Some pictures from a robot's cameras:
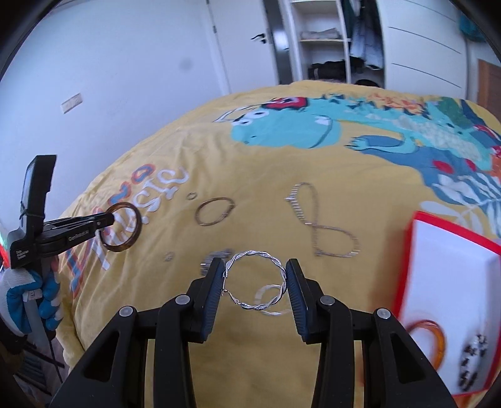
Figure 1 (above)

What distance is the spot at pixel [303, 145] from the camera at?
39.9 cm

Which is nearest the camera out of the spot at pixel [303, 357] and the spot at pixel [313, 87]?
The spot at pixel [303, 357]

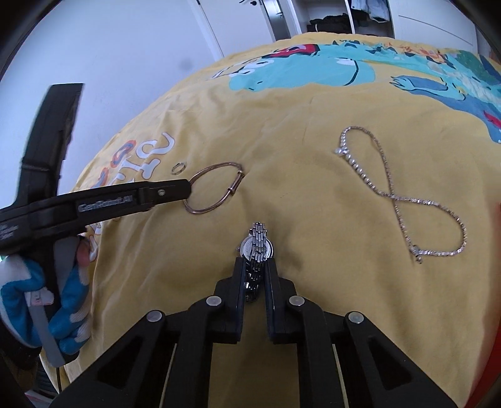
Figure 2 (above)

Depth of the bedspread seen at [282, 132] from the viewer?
18.7 cm

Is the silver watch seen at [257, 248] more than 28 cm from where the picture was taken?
No

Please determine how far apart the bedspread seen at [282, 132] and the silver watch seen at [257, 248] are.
12.9 cm

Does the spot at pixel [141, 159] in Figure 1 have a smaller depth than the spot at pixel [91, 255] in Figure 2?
No

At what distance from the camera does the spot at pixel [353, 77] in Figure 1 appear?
115.1 cm

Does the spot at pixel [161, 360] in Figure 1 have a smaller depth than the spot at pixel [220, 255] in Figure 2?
Yes

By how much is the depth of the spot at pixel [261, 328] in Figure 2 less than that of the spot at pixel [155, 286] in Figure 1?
12.4 cm

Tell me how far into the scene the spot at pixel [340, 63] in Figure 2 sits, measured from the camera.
28.9 cm

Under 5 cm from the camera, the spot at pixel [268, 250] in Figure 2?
No

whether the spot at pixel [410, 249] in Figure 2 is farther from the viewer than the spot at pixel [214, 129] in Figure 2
No

